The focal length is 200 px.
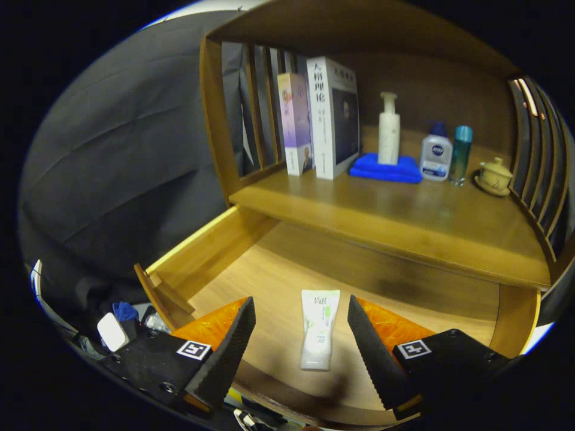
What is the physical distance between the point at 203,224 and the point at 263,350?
2.440 feet

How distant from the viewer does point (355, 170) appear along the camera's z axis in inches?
13.01

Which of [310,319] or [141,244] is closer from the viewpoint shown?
[310,319]

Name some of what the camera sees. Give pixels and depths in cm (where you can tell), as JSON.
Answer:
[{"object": "white tube", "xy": [318, 328], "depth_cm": 20.0}, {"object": "drawer", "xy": [229, 263], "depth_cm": 32.1}, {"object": "wooden cabinet", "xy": [216, 120], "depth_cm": 25.7}, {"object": "folded blue cloth", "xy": [387, 170], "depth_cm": 30.6}, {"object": "slim teal bottle", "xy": [461, 152], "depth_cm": 24.0}, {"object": "saucer", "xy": [490, 189]}]

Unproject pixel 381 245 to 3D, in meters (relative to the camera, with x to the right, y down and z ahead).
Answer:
(0.093, 0.034, 0.176)

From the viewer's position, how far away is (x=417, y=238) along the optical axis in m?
0.172

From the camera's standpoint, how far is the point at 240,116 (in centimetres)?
71.3

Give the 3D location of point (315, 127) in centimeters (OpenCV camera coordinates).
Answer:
(4.4, -17.0, 29.7)

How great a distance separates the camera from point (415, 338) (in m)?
0.064

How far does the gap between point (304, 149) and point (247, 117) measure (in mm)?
529

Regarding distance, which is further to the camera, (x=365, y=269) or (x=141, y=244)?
(x=141, y=244)

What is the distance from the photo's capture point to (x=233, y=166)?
0.319 meters

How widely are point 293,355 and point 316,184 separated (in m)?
0.296

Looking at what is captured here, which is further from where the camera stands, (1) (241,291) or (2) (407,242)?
(1) (241,291)

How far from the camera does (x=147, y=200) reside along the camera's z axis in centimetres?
63.4

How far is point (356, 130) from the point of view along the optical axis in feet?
1.199

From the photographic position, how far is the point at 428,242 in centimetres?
16.4

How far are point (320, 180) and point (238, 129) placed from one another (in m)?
0.592
